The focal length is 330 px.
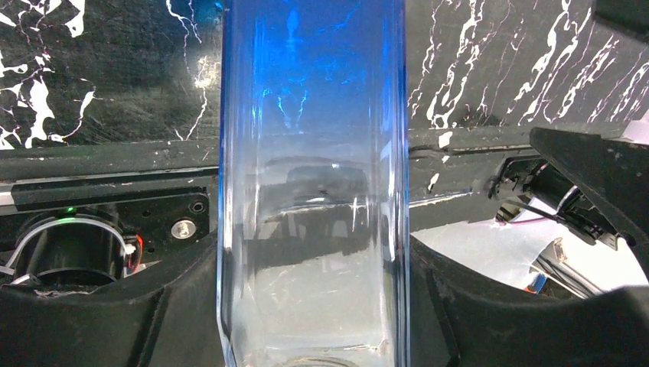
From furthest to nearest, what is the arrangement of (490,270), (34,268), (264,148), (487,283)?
(490,270)
(34,268)
(264,148)
(487,283)

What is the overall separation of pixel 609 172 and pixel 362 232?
0.187 meters

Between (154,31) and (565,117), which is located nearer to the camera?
(154,31)

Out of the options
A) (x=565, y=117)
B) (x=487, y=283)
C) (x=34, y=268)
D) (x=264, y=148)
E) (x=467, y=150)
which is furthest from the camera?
(x=565, y=117)

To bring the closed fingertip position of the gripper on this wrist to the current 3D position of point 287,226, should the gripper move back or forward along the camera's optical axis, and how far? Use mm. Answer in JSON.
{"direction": "back", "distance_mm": 52}

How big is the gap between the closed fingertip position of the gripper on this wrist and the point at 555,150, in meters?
0.168

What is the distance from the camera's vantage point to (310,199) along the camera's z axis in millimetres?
98

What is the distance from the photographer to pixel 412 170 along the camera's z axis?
0.395 meters

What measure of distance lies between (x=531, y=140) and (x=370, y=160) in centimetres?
17.2

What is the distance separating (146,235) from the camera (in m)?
0.282

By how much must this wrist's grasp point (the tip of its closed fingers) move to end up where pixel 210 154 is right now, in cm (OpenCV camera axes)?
(-8.5, -4.4, 11.9)

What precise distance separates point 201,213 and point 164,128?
8.7 centimetres

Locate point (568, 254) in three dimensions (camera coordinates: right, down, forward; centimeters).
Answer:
(57.4, 15.5, 75.1)

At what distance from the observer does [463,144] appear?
415mm

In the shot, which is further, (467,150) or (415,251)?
(467,150)

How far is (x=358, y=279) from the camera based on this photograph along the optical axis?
0.322 ft

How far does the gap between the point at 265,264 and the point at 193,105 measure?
7.13 inches

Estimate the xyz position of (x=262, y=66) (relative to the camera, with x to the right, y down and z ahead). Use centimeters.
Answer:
(-1.7, -3.6, 9.9)

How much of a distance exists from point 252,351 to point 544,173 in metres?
0.549

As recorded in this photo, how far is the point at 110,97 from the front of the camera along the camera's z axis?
0.213 m

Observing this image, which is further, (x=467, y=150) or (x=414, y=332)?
(x=467, y=150)

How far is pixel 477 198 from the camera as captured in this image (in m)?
0.492

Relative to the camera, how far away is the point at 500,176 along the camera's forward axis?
48.9 cm

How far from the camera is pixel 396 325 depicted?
0.098 metres

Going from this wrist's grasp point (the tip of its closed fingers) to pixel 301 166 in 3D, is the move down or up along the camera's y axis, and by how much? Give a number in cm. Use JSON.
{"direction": "up", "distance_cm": 2.4}

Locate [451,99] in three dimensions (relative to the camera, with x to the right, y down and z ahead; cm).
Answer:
(14.2, -9.4, 35.2)

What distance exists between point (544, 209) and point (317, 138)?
1.919 feet
